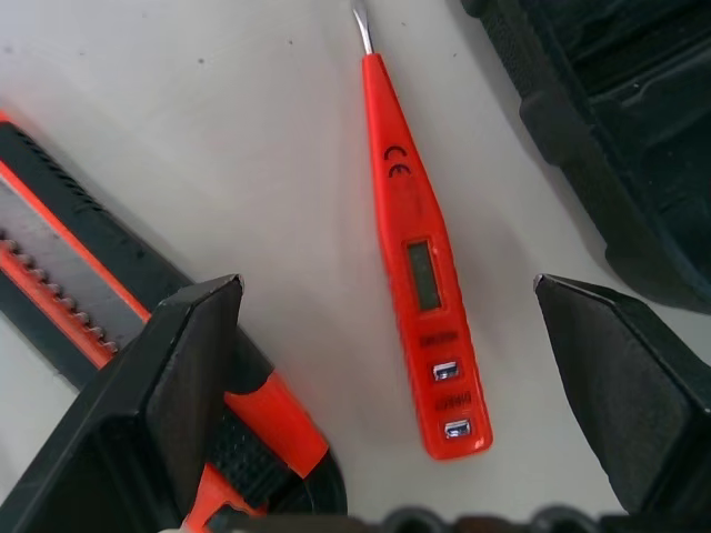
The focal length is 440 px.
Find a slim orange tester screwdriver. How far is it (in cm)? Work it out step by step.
Position in the image: (421, 260)
Opposite edges: (379, 234), (443, 221)
Size in the image = sqrt((443 - 379)^2 + (234 - 221)^2) = 65 px
Physical size ≈ 1.7 cm
Depth = focal length * physical size / size in the image = 440 * 1.7 / 65 = 11.5 cm
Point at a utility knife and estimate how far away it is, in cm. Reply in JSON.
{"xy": [104, 305], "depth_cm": 10.6}
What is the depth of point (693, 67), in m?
0.111
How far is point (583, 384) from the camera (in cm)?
8.3
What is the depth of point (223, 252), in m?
0.119
